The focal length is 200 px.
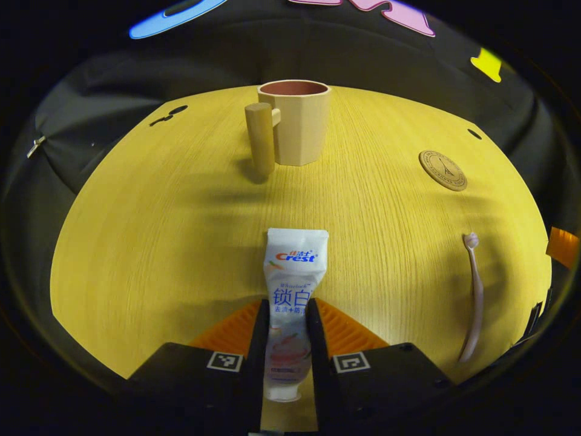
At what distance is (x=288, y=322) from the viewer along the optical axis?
11.7 centimetres

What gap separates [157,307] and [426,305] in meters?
0.258

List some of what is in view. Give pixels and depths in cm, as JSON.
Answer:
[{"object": "cup", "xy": [294, 124], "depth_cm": 16.7}, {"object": "Crest toothpaste", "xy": [291, 290], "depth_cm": 13.1}]

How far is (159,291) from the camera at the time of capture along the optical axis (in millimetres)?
145

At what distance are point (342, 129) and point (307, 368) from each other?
33.0cm

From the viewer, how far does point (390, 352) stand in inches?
2.31

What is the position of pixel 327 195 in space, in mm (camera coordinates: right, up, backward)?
(38, 27, -199)

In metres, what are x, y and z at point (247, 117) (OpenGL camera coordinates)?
(-0.033, 0.090, -0.131)

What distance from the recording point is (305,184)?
20.7 centimetres

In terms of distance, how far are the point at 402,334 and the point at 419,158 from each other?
0.267 m

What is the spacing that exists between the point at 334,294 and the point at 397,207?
12.5cm

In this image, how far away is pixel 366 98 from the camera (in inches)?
13.60

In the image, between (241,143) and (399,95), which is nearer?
(241,143)

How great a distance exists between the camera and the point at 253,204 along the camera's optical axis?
19.5 centimetres

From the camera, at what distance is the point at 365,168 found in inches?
8.69

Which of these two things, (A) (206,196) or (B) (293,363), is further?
(A) (206,196)

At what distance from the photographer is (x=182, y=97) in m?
0.409

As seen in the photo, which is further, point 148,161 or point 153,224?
point 148,161
